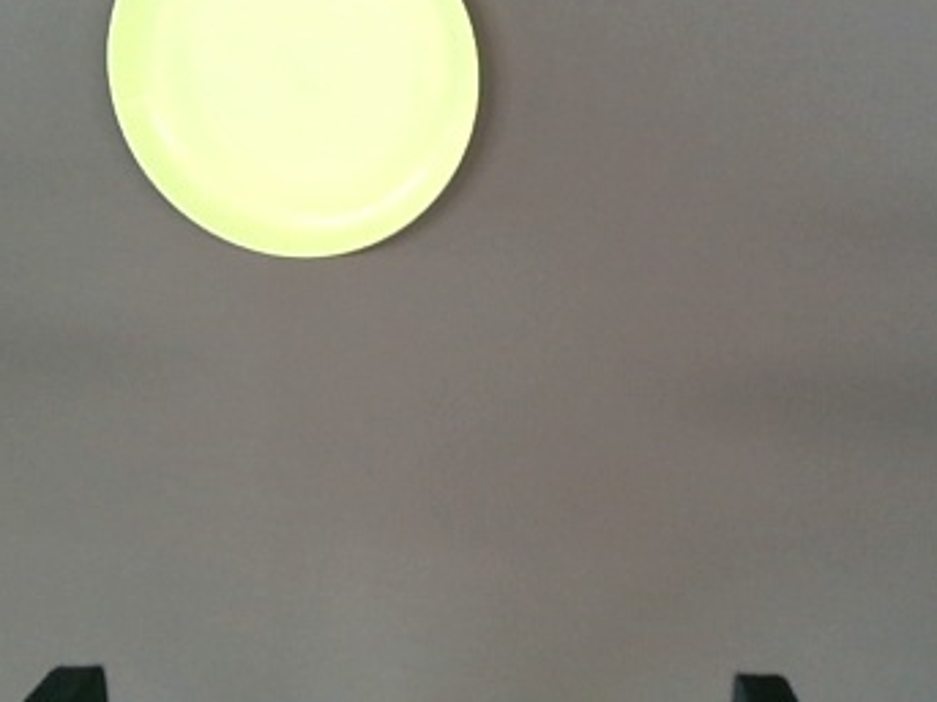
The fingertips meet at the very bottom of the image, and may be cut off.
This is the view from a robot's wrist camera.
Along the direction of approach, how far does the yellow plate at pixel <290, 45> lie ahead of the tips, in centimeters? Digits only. 39.3
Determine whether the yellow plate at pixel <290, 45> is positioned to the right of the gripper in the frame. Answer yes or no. no
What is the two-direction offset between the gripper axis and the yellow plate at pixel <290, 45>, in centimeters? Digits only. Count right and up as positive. -9.2, 15.3
